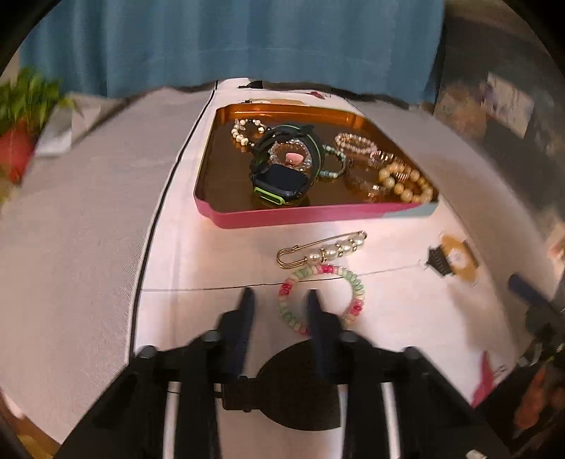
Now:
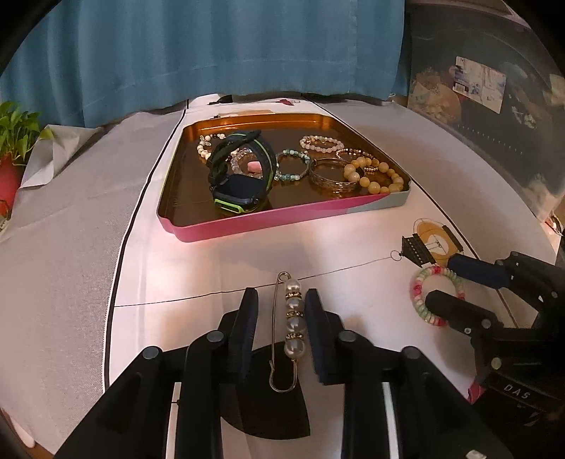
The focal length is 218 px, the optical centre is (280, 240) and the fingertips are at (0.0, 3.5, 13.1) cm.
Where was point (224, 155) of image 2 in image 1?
[270, 144]
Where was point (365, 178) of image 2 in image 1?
[399, 185]
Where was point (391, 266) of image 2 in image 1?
[417, 274]
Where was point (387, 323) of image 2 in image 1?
[409, 326]
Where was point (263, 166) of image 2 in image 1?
[310, 161]
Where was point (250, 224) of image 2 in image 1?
[290, 217]
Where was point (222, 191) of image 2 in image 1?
[263, 180]
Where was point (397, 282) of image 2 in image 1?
[422, 289]
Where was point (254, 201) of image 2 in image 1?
[296, 194]
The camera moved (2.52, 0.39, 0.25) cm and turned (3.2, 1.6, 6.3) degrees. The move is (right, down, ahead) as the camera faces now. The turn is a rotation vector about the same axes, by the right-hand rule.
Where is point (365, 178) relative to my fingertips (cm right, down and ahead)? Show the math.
In image 1: (399, 185)
Lens distortion: too large to triangulate
Depth ≈ 19.9 cm
Right of the camera ≈ 8.4 cm
Down from the camera ≈ -6.2 cm
From the fingertips = (right, down, depth) - fingertips = (8.4, -6.2, 19.9) - (0.0, 3.5, 13.1) = (8.4, -9.7, 6.8) cm
Between the fingers? no
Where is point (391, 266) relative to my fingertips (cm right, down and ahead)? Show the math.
In image 1: (417, 274)
Lens distortion: too large to triangulate
Depth ≈ 14.8 cm
Right of the camera ≈ 8.3 cm
Down from the camera ≈ 2.0 cm
From the fingertips = (right, down, depth) - fingertips = (8.3, 2.0, 14.8) - (0.0, 3.5, 13.1) = (8.3, -1.5, 1.7) cm
Between the fingers? no
